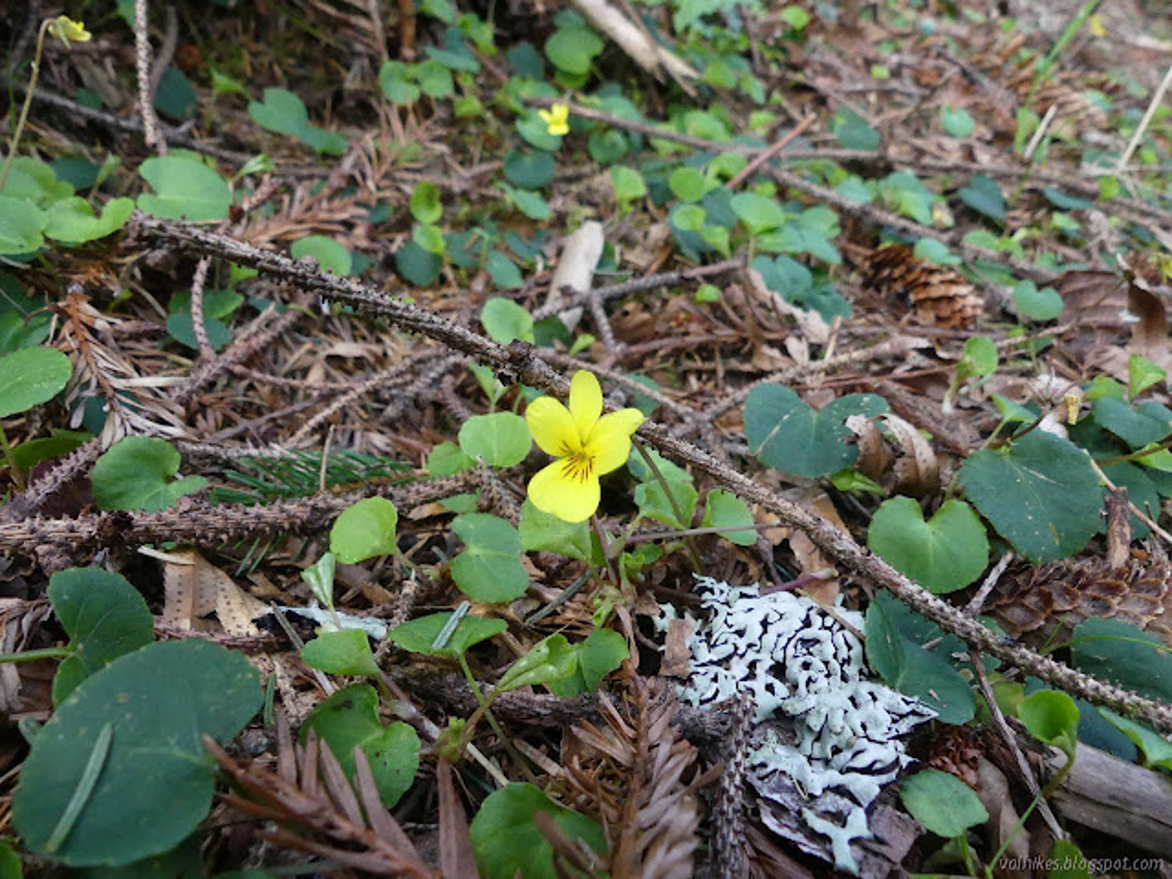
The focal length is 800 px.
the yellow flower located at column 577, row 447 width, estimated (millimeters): 14
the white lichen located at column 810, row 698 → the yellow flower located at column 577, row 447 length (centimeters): 4.9
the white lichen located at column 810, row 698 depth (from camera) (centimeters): 11.5
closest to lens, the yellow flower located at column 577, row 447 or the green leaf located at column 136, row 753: green leaf
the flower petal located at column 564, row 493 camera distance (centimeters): 11.1
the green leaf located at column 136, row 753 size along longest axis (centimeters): 3.1
